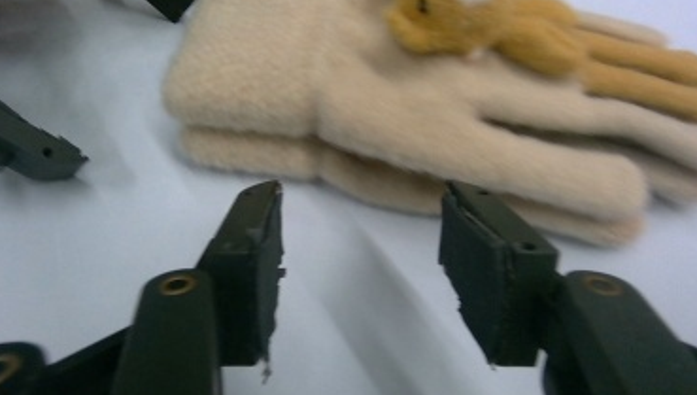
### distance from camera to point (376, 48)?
Its depth is about 13.6 cm.

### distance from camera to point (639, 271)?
Its depth is about 14.3 cm.

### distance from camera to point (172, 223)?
Its depth is about 14.0 cm.

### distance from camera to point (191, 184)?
Its depth is about 14.9 cm.

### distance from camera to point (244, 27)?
Its depth is about 13.7 cm.

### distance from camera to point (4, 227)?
Its depth is about 13.4 cm.

